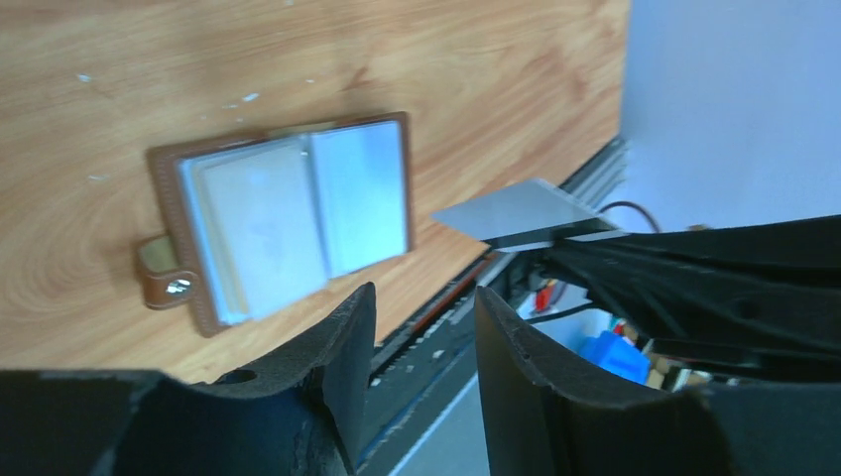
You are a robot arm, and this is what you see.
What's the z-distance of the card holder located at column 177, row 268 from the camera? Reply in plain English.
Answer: The picture puts the card holder at a depth of 206 mm.
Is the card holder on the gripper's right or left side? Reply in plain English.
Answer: To reach the card holder, the hand has to go left.
